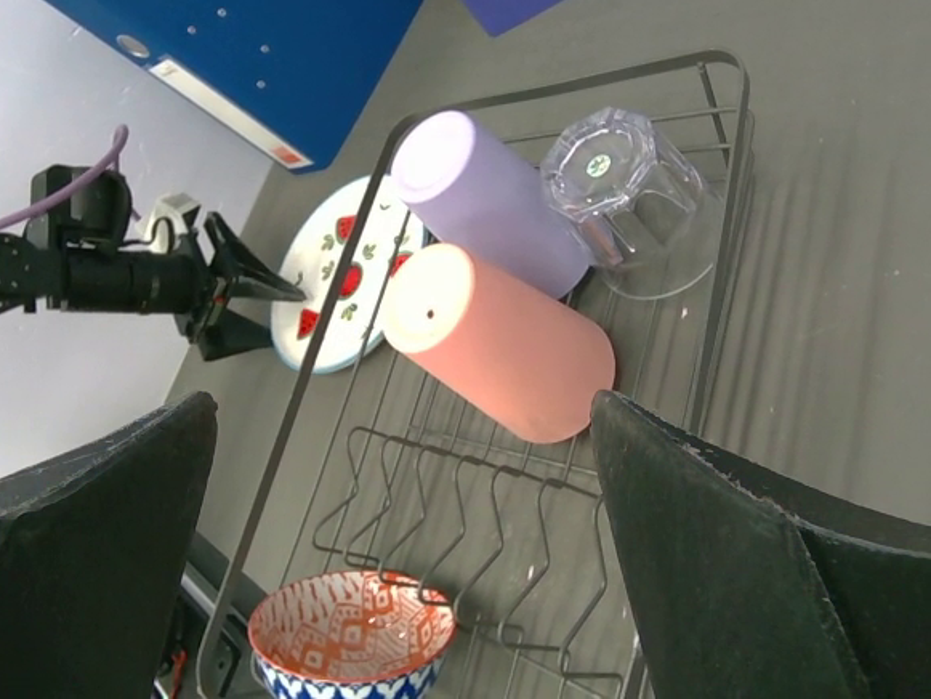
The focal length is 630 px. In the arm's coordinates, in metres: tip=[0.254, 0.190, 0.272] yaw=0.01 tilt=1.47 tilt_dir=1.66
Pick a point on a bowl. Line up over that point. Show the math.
Bowl: pixel (345, 634)
Going straight down, the gripper lands at: (722, 572)
Gap right in the picture ≈ -0.222 m
Gap up in the picture ≈ -0.016 m
Picture right, in the arm's axes = (cos(yaw), sin(yaw)) = (cos(0.01), sin(0.01)) = (1.000, 0.010)
Picture up, in the arm's axes = (-sin(yaw), cos(yaw)) = (-0.010, 1.000)
Move = gap right × picture right + gap up × picture up = -0.222 × (1.000, 0.010) + (-0.016) × (-0.010, 1.000) = (-0.222, -0.018) m
New position = tip + move = (0.254, 0.190) + (-0.222, -0.018) = (0.032, 0.172) m
Length of the move = √((-0.222)² + (-0.018)²) = 0.223 m
Already lined up (within 0.02 m)? 0.223 ≥ 0.02, so no
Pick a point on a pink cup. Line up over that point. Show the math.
Pink cup: pixel (508, 347)
Going straight down, the gripper lands at: (722, 572)
Gap right in the picture ≈ -0.044 m
Gap up in the picture ≈ 0.094 m
Picture right, in the arm's axes = (cos(yaw), sin(yaw)) = (cos(0.01), sin(0.01)) = (1.000, 0.010)
Picture up, in the arm's axes = (-sin(yaw), cos(yaw)) = (-0.010, 1.000)
Move = gap right × picture right + gap up × picture up = -0.044 × (1.000, 0.010) + 0.094 × (-0.010, 1.000) = (-0.045, 0.094) m
New position = tip + move = (0.254, 0.190) + (-0.045, 0.094) = (0.209, 0.284) m
Length of the move = √((-0.045)² + 0.094²) = 0.104 m
Already lined up (within 0.02 m)? 0.104 ≥ 0.02, so no
